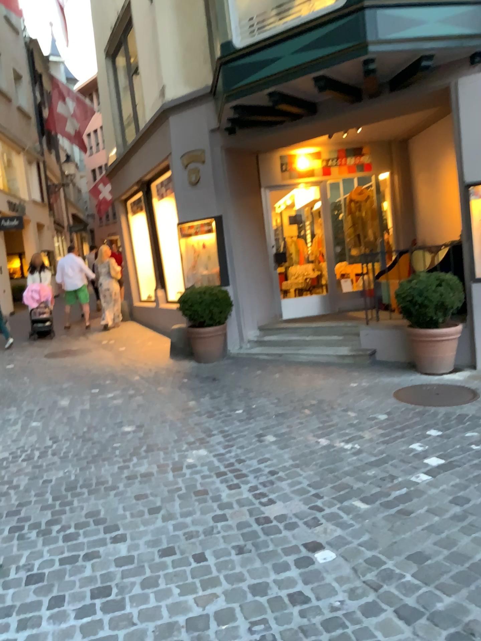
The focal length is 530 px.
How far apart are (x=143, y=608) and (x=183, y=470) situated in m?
1.40

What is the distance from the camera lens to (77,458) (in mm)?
3963

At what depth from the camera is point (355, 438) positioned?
3912 mm

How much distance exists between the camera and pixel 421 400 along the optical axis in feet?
15.5

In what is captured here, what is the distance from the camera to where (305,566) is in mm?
2377

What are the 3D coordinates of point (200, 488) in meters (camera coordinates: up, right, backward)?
(-1.07, -0.24, -3.27)

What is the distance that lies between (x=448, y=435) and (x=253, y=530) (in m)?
1.81

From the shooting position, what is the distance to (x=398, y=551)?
2422mm

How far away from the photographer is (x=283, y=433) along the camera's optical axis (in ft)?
13.6

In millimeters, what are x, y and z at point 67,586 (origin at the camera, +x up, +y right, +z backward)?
(-1199, -756, -2350)

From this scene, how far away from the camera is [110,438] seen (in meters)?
4.39

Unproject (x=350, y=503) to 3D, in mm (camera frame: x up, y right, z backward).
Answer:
(-1033, 606, -2906)

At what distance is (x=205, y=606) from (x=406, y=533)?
1.03 meters

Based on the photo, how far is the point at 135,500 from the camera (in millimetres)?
3154

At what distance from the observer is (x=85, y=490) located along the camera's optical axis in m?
3.35
